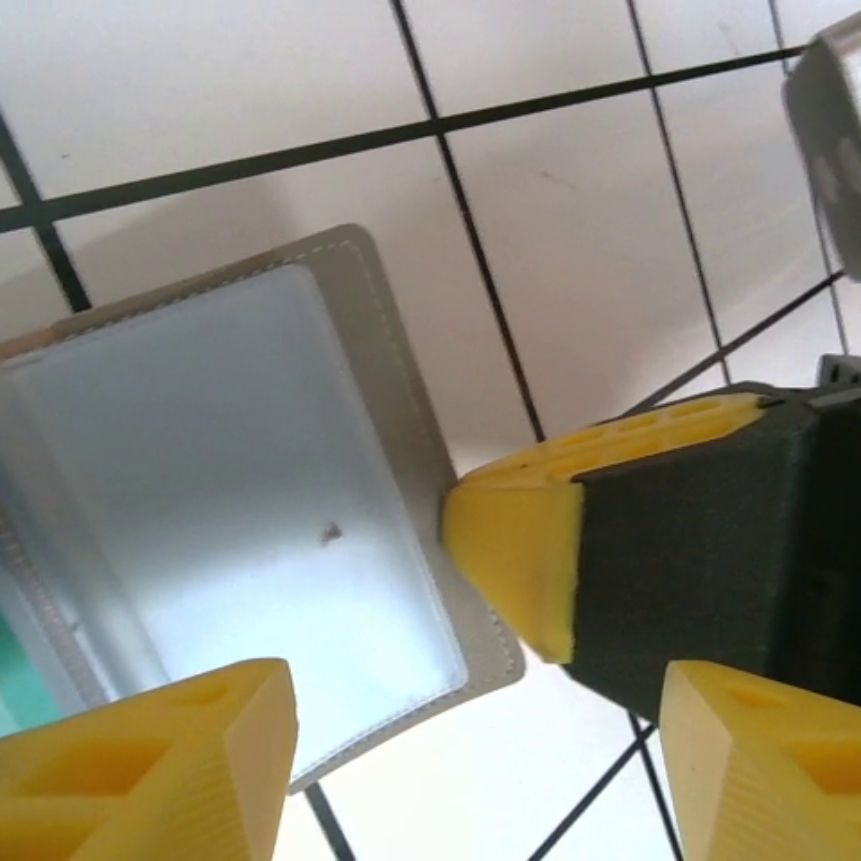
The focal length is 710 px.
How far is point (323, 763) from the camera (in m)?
0.158
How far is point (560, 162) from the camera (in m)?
0.214
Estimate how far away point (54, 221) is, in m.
0.130
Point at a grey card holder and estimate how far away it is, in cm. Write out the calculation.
Location: (210, 483)
Edge pixels: (5, 617), (447, 457)
Apparent span = sqrt((447 - 5)^2 + (617 - 457)^2) = 470 px
Actual span ≈ 8.5 cm
Depth = focal length * actual span / apparent span = 710 * 8.5 / 470 = 12.8 cm
